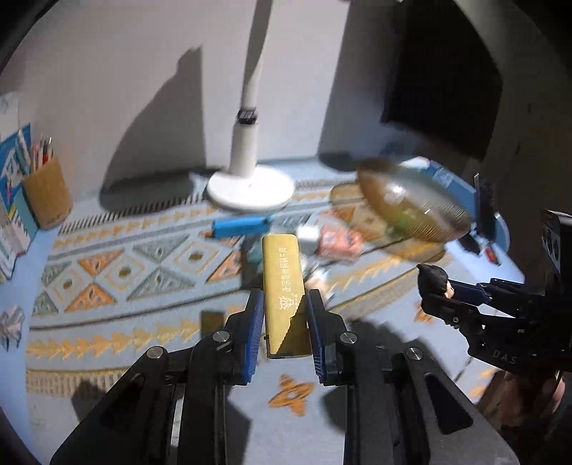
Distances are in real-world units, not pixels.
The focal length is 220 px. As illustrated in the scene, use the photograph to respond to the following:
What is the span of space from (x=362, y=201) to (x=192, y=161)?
358 mm

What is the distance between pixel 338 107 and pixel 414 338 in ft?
1.62

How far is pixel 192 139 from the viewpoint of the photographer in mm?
371

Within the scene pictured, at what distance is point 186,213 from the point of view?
31.9 centimetres

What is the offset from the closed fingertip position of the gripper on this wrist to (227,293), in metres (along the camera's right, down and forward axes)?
(-0.061, 0.024, 0.097)

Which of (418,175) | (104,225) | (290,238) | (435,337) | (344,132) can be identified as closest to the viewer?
(290,238)

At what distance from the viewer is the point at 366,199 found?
0.35 m

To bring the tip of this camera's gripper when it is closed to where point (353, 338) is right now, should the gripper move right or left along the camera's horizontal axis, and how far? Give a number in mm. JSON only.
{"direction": "right", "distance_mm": 27}

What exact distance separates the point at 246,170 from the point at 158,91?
23.2cm

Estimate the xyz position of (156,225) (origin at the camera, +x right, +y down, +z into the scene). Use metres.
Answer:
(-0.189, -0.019, 0.289)

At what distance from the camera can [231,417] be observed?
0.13 meters

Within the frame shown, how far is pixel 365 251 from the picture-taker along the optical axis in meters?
0.31

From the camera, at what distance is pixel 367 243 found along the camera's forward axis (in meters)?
0.33

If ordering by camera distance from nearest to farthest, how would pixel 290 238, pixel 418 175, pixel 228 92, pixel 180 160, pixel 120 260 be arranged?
pixel 290 238, pixel 120 260, pixel 228 92, pixel 180 160, pixel 418 175

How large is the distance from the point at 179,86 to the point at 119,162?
0.606 ft

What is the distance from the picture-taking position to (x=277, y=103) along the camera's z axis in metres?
0.39

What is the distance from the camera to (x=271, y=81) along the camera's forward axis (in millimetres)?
351

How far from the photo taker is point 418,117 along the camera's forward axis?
0.42m

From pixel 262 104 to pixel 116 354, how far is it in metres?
0.46

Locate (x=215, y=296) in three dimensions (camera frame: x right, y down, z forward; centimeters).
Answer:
(-7.2, 6.1, 22.2)

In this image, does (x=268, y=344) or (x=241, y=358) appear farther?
(x=268, y=344)

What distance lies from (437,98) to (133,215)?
0.75m

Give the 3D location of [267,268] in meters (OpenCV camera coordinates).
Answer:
(-0.009, 0.017, 0.127)

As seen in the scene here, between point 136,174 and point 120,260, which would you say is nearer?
point 120,260

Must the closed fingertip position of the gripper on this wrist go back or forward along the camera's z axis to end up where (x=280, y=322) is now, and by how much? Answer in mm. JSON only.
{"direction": "back", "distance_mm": 23}

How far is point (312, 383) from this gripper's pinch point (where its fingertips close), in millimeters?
104

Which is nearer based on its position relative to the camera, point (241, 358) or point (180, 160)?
point (241, 358)
